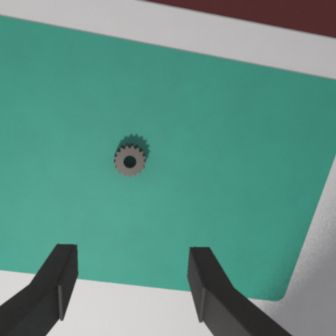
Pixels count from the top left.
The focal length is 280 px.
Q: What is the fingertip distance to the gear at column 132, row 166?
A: 20.9 cm
